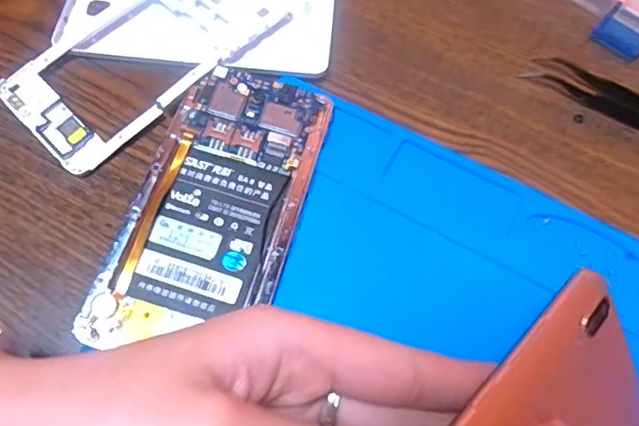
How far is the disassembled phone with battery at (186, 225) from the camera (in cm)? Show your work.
Edge pixels: (244, 70), (106, 349)
Actual size ≈ 13.8 cm
Size in the image = √((244 − 106)² + (349 − 70)²) = 311 px
Focal length ≈ 560 px
Depth = focal length × actual size / size in the image = 560 × 13.8 / 311 = 24.8 cm
